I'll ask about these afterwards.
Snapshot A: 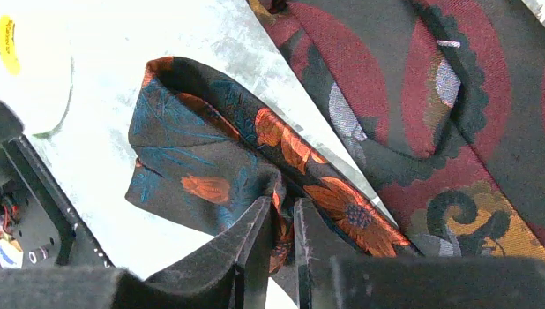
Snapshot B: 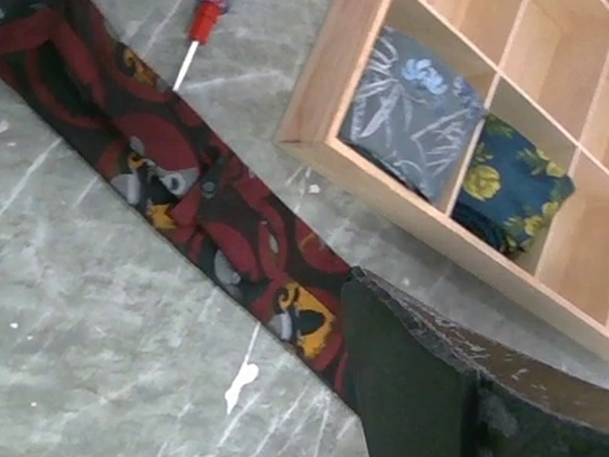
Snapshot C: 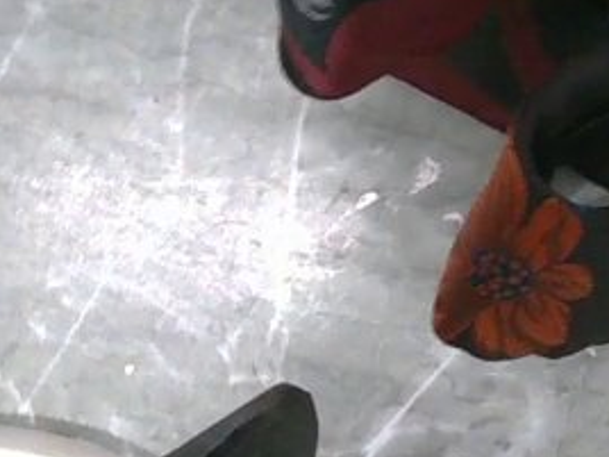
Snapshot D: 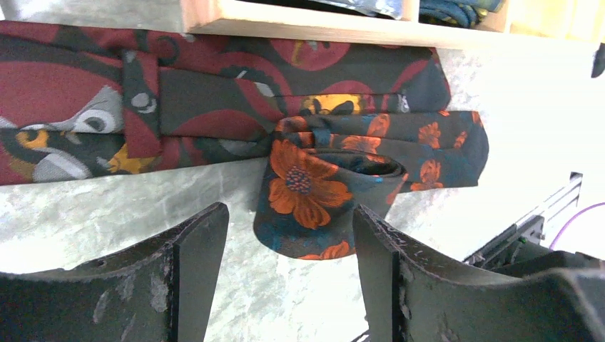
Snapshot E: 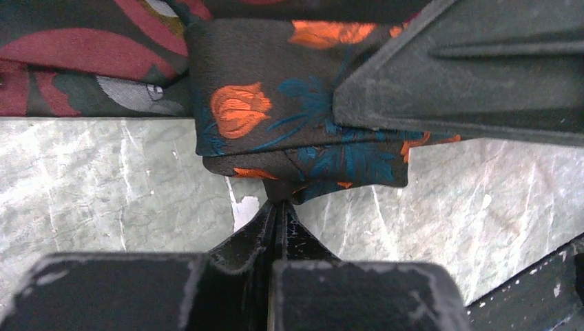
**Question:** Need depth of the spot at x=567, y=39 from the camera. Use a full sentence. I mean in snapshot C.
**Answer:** The depth of the spot at x=567, y=39 is 17.1 cm.

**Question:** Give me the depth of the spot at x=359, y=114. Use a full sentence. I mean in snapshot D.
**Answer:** The distance between the lens and the spot at x=359, y=114 is 21.8 cm.

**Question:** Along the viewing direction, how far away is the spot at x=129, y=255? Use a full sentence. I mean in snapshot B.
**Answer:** The distance from the camera to the spot at x=129, y=255 is 36.6 cm.

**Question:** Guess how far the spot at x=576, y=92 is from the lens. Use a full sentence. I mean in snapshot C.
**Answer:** Along the camera's viewing axis, the spot at x=576, y=92 is 14.5 cm out.

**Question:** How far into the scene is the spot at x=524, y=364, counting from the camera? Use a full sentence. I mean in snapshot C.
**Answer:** Looking through the camera, the spot at x=524, y=364 is about 20.0 cm away.

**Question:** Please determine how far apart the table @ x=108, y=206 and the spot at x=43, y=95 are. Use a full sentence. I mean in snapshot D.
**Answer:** A string stretched from the table @ x=108, y=206 to the spot at x=43, y=95 would measure 5.7 cm.

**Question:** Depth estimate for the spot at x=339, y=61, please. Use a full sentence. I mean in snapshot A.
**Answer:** Relative to the camera, the spot at x=339, y=61 sits at a depth of 12.0 cm.

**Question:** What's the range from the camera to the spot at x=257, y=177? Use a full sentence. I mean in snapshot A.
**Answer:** Seen from the camera, the spot at x=257, y=177 lies at a depth of 14.2 cm.

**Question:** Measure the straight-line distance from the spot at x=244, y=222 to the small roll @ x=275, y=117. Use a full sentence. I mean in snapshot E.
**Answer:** The distance from the spot at x=244, y=222 to the small roll @ x=275, y=117 is 6.6 cm.

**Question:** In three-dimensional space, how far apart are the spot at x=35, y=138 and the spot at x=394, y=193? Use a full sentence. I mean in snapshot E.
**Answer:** The distance of the spot at x=35, y=138 from the spot at x=394, y=193 is about 17.7 cm.

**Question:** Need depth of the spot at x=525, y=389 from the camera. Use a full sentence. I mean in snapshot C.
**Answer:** Looking through the camera, the spot at x=525, y=389 is about 20.1 cm away.

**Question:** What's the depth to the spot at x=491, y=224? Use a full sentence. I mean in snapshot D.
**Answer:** From the lens, the spot at x=491, y=224 is about 40.8 cm away.

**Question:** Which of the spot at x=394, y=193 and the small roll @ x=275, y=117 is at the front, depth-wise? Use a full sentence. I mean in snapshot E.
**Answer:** In the depth comparison of the spot at x=394, y=193 and the small roll @ x=275, y=117, the closer one is the small roll @ x=275, y=117.

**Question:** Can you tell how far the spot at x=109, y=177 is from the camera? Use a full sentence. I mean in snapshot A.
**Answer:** Measured from the camera, the spot at x=109, y=177 is 24.3 cm away.

